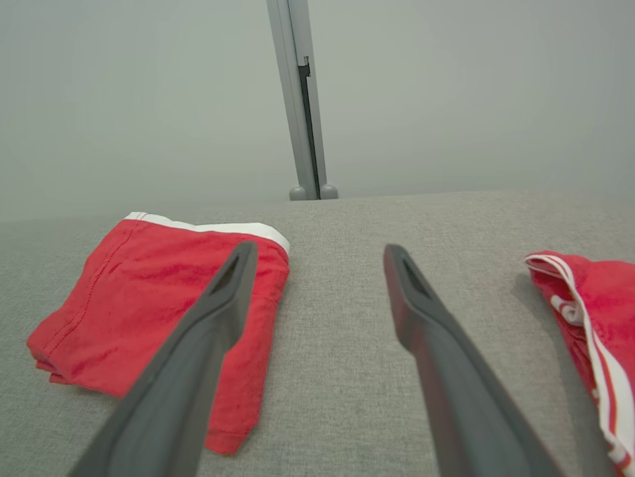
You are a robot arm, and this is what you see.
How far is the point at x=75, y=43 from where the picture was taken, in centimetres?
around 61.2 cm
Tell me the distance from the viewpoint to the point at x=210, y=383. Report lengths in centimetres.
around 7.1 cm
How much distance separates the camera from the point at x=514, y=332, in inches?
around 9.0 in
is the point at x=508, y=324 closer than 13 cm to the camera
no
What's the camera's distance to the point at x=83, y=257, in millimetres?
around 381 mm
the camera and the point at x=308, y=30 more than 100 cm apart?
no
